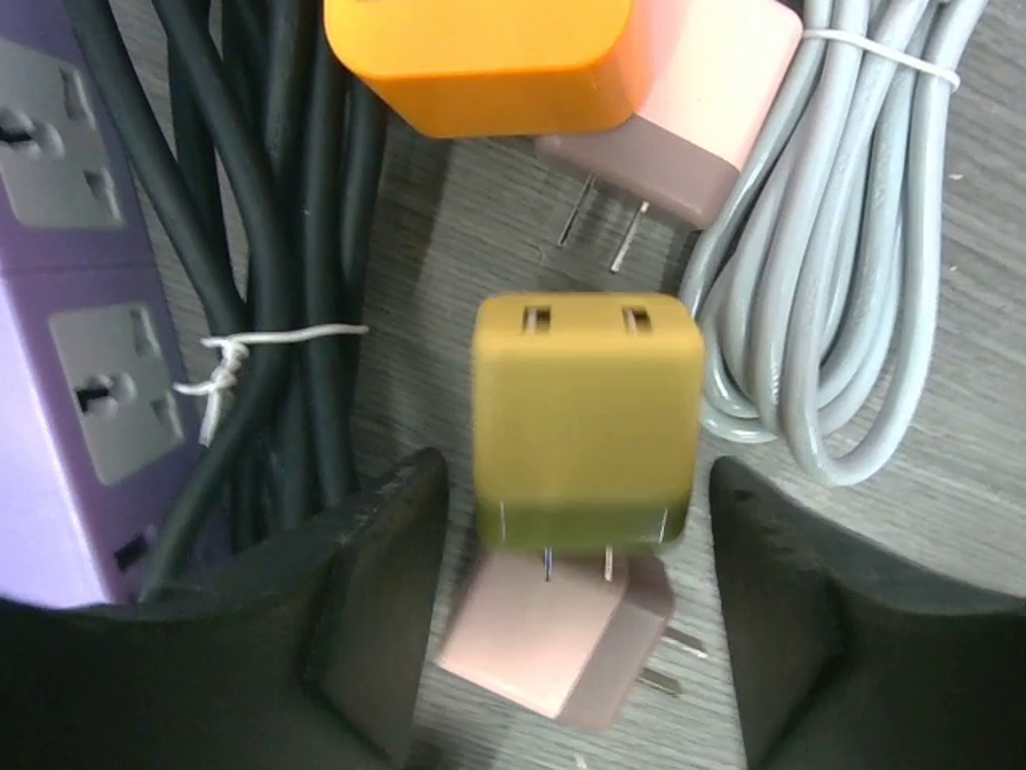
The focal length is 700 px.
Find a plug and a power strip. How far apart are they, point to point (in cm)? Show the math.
Plug: at (589, 360), depth ≈ 11.1 cm
Power strip: at (50, 456), depth ≈ 12.1 cm
Gap in the image plane ≈ 9.6 cm
Depth gap = 12.1 - 11.1 = 1.0 cm
Straight-line distance = √(gap in the image plane² + depth gap²) = √(9.6² + 1.0²) = 9.7 cm
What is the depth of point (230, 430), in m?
0.134
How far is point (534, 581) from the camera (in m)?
0.153
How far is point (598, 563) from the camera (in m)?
0.156
